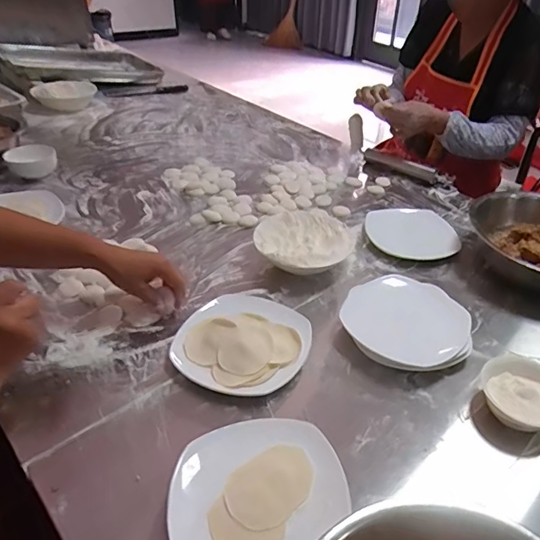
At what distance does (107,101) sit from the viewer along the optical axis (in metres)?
1.446

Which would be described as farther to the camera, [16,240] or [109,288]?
[109,288]

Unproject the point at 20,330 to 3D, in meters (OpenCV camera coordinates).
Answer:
(-0.288, 0.072, 0.571)

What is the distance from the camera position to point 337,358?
0.637 metres

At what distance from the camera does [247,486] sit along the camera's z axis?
0.486 meters

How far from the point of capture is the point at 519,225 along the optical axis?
33.42 inches

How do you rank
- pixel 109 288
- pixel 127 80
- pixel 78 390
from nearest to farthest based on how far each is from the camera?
pixel 78 390 → pixel 109 288 → pixel 127 80

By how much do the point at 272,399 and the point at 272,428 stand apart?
0.174ft

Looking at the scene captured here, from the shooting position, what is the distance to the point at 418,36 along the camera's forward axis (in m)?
1.206

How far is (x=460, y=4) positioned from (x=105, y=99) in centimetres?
102.8

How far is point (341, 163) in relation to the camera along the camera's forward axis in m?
1.204

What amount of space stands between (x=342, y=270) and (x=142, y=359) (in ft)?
1.173

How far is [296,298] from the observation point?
745 mm

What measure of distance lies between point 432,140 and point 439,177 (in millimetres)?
205

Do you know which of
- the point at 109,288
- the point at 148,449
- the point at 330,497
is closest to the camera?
the point at 330,497

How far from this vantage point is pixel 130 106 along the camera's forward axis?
56.82 inches

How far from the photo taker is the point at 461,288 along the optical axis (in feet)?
2.527

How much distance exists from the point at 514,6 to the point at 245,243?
0.847 metres

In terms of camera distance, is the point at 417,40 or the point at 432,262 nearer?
the point at 432,262

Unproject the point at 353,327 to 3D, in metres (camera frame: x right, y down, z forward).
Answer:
(0.122, 0.084, 0.654)

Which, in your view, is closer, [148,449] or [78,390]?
[148,449]

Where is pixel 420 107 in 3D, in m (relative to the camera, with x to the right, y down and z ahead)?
(0.347, -0.375, 1.038)

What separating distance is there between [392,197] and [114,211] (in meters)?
0.592
